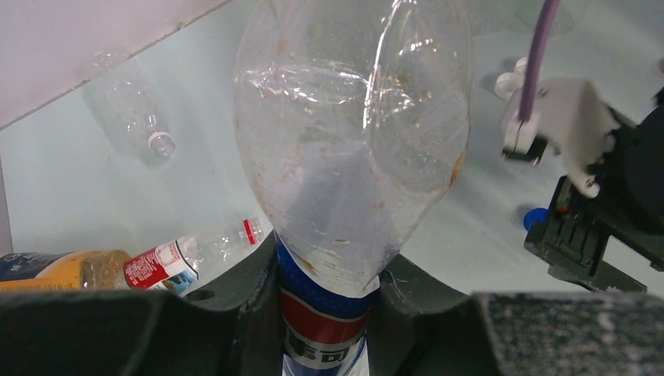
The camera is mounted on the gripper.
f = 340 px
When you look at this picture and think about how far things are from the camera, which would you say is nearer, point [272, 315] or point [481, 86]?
point [272, 315]
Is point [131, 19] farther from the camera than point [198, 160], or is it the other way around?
point [131, 19]
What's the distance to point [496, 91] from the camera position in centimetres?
42.6 cm
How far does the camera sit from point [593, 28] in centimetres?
44.0 cm
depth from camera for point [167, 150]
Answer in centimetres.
45.8 cm
